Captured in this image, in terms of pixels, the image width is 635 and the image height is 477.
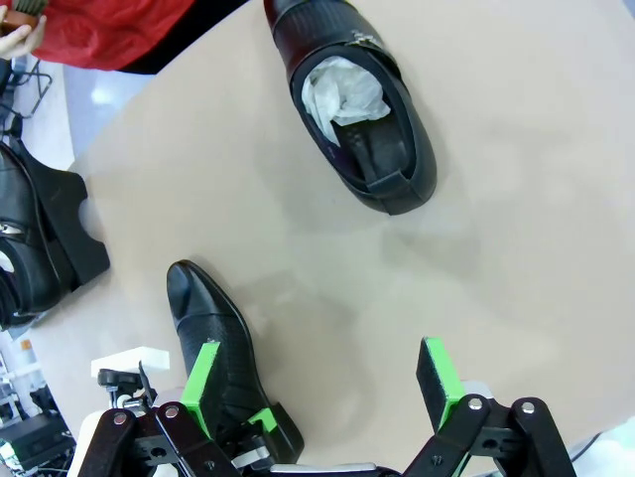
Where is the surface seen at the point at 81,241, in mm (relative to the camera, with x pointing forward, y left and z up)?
(442, 339, 6)

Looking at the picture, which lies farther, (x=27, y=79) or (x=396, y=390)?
(x=27, y=79)

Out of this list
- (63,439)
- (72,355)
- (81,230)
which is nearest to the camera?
(81,230)

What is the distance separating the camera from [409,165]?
22.7cm

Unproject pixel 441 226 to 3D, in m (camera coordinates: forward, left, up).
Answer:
(0.306, -0.109, 0.018)

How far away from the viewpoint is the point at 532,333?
283mm

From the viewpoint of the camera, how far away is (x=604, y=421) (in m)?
0.26

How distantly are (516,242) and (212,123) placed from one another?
0.34m

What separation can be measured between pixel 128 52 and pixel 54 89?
2231 mm

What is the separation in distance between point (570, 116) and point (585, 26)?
10.2 cm

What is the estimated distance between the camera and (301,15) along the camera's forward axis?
271 millimetres

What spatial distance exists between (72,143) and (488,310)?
2.42 meters

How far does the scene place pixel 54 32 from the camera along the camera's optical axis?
0.40 m

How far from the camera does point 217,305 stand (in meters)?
0.37

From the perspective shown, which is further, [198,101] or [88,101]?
[88,101]

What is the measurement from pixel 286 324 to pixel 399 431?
0.17m

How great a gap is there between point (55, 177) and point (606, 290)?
0.69 metres

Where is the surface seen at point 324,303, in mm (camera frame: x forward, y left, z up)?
(356, -7, -57)

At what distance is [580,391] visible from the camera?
0.27 m

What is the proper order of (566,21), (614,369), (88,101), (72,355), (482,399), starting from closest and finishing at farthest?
(482,399) → (566,21) → (614,369) → (72,355) → (88,101)

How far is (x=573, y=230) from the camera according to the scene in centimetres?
26.0

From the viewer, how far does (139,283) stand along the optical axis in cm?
45.5
